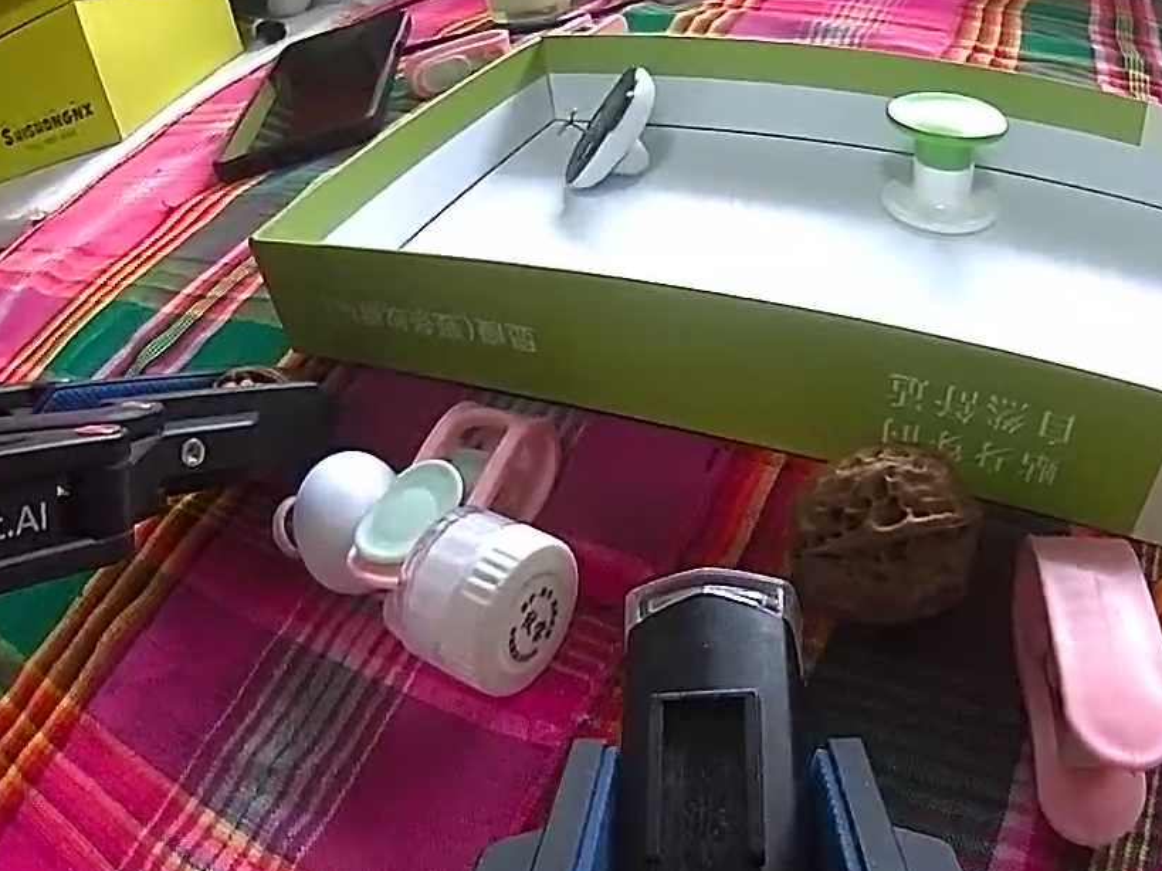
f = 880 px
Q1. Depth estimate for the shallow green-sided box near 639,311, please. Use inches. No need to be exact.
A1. Approx. 6 inches

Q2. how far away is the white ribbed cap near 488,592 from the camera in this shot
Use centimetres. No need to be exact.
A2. Approx. 12 centimetres

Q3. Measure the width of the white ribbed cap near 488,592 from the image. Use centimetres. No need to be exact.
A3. Approx. 3 centimetres

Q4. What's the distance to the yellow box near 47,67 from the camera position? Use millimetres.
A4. Approx. 334 millimetres

